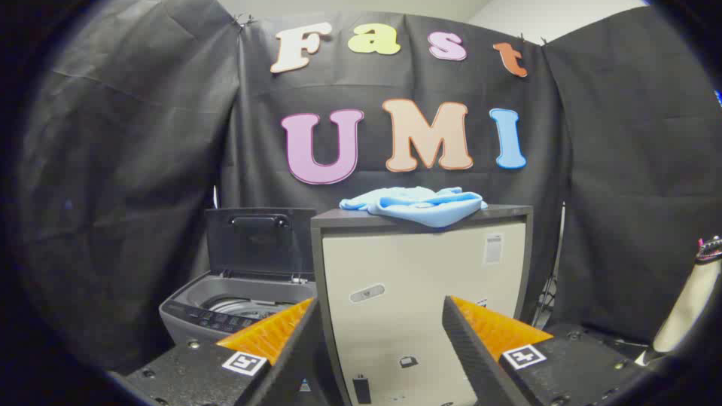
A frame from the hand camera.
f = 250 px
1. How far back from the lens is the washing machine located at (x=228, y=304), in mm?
About 561 mm.
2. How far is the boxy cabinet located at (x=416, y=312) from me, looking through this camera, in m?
About 0.352 m.
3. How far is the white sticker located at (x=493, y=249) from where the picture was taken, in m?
About 0.353 m.
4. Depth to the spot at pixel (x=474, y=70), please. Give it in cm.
About 82.6 cm.
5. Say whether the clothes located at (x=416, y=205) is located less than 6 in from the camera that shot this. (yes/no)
No.
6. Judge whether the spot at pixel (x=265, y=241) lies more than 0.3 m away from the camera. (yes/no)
Yes.
